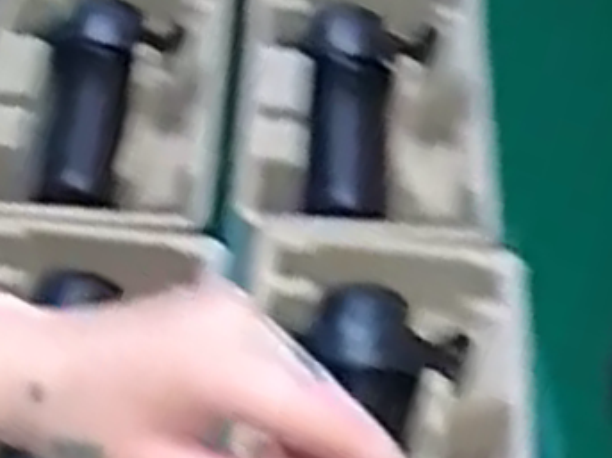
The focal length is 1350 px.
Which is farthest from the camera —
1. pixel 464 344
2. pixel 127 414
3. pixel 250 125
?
pixel 250 125

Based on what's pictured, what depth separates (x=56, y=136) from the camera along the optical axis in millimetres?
817

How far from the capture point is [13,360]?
438 millimetres

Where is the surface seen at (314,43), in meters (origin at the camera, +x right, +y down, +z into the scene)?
(0.006, -0.122, 0.885)

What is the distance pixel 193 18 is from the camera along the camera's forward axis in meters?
0.87

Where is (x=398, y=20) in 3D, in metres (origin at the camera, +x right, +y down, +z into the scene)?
(0.059, -0.134, 0.868)

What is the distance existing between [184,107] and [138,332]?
15.94 inches

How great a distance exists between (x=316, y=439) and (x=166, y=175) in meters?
0.40

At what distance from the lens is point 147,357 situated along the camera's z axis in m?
0.43

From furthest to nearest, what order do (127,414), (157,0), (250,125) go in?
(157,0) → (250,125) → (127,414)

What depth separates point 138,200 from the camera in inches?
30.02

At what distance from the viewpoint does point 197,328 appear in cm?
42.6

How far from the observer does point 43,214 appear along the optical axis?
0.74 metres

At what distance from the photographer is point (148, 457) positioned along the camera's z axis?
0.42 metres

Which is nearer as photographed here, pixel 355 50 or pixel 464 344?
pixel 464 344

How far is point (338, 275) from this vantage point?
756 millimetres

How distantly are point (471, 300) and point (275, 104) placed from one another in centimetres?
17.5

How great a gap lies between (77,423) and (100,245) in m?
0.32

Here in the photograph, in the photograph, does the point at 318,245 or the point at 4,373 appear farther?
the point at 318,245

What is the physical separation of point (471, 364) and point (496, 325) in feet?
0.08

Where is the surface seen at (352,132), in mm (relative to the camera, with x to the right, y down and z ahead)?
(29, -60, 845)

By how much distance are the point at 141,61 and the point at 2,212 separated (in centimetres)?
16.0

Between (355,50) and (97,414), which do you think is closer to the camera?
(97,414)
